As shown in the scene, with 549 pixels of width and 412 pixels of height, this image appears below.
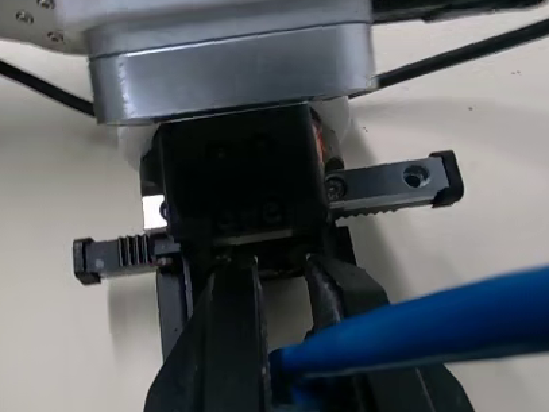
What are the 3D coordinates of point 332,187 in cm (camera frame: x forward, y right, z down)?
(13.5, 1.4, -0.5)

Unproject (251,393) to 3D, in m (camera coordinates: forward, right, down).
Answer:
(0.063, -0.003, 0.023)

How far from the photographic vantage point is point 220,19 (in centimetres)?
7.2

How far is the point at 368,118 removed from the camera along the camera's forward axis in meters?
0.212

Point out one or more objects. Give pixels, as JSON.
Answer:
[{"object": "blue cable", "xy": [480, 314]}]

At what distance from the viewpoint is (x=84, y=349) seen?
157mm

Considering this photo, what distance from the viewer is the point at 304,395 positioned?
7.6 centimetres

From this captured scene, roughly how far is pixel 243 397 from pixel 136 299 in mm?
112

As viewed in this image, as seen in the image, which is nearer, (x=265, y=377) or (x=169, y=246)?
(x=265, y=377)

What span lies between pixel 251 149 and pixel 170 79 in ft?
0.151

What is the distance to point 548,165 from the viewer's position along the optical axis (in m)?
0.201

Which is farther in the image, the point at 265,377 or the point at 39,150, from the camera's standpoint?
the point at 39,150

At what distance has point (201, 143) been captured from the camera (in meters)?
0.118

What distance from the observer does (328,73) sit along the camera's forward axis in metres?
0.076

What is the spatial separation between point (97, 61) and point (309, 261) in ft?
0.157

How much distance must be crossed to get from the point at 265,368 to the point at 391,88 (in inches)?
6.80

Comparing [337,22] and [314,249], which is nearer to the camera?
[337,22]

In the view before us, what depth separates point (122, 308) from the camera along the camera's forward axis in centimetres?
16.5
